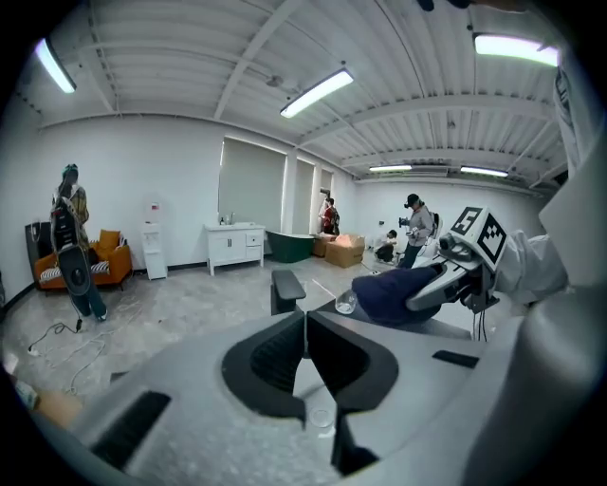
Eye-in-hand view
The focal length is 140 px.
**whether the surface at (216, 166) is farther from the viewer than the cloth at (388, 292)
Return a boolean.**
true

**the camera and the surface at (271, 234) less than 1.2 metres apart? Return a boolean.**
false

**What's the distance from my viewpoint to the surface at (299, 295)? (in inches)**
7.7

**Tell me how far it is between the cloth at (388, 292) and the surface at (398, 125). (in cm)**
311.4

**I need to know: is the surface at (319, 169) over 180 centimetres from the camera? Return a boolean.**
true

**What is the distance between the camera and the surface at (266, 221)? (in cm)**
314.3

